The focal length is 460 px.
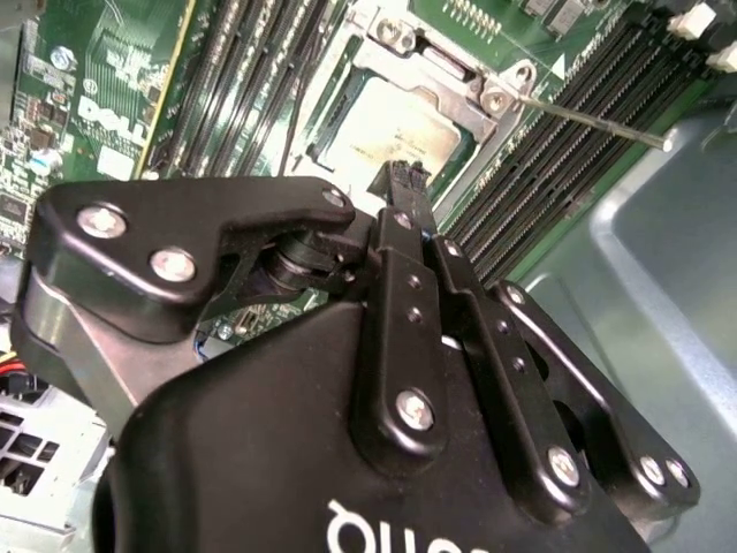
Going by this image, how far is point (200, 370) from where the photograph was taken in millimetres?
66

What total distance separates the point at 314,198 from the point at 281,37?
0.081 m

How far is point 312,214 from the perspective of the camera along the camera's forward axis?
0.357 feet

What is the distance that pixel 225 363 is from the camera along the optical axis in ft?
0.223

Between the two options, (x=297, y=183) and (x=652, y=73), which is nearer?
(x=297, y=183)

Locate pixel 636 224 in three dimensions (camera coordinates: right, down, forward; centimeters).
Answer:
(10.8, -2.0, 18.1)

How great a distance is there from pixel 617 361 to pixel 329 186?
116mm

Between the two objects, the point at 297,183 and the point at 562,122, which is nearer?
the point at 297,183

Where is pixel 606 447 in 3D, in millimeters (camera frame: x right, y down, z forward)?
(51, 36, 95)

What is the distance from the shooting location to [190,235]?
0.080m

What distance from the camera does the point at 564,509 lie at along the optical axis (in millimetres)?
68

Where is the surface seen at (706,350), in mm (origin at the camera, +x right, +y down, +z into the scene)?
(101, 22, 133)

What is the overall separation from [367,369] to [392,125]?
12.2cm

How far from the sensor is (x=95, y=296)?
0.224ft

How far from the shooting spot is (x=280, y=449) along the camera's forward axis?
0.060m

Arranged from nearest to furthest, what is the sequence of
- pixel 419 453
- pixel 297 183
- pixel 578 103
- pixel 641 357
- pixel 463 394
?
pixel 419 453 < pixel 463 394 < pixel 297 183 < pixel 641 357 < pixel 578 103

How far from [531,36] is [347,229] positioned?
103 mm

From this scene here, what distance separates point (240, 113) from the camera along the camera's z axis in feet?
0.575

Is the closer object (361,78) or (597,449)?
(597,449)

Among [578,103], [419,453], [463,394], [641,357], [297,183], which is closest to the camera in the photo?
[419,453]

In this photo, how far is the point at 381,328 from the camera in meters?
0.081

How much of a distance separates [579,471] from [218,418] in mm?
58
